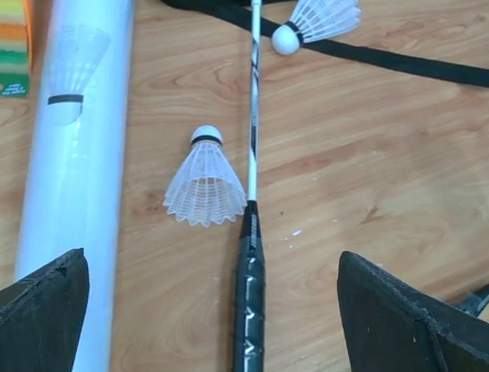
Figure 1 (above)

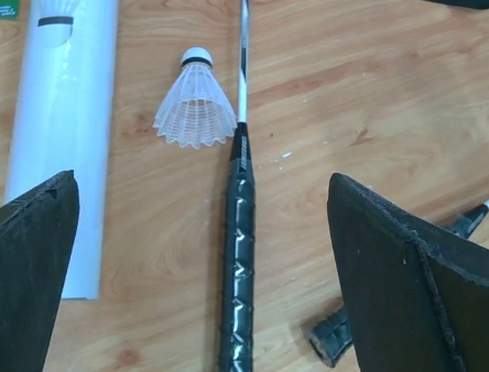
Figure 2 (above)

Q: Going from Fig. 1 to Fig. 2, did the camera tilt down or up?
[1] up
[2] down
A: 2
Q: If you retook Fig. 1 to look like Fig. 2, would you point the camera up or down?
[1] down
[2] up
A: 1
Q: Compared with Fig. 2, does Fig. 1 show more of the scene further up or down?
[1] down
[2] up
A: 2
